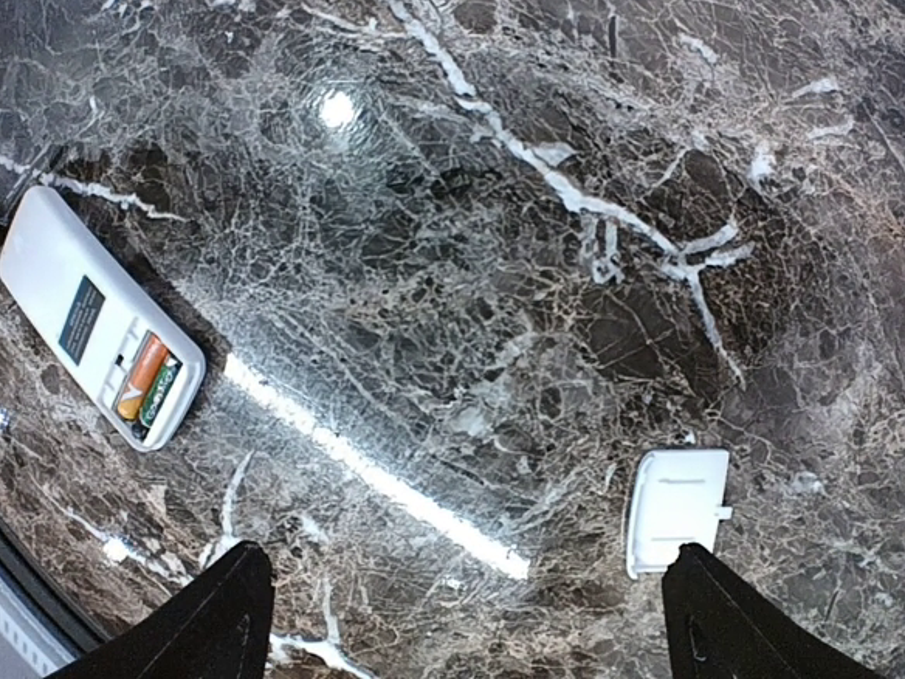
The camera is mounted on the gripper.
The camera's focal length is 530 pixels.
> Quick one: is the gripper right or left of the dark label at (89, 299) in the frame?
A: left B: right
B
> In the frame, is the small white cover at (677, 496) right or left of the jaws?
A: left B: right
B
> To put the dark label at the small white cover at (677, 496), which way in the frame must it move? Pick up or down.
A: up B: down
B
